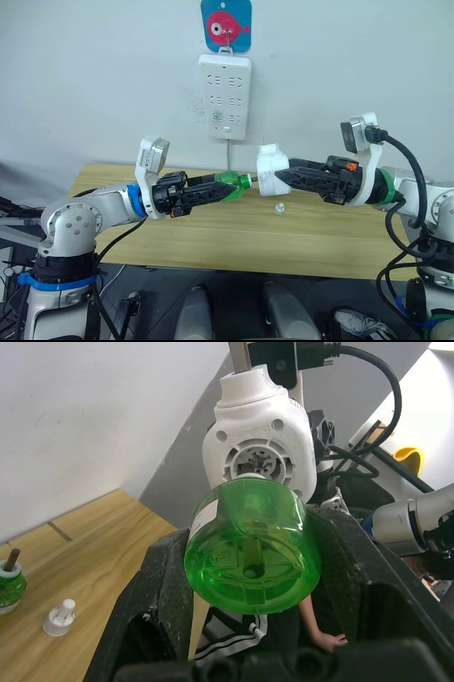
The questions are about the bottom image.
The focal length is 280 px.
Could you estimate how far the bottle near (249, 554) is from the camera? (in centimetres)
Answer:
About 8.6 centimetres.
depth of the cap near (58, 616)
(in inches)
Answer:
About 10.9 inches.
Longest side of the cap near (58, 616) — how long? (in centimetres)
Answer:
About 4.1 centimetres.
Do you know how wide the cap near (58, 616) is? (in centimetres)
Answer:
About 2.6 centimetres.
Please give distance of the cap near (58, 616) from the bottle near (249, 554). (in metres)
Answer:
About 0.278 metres.
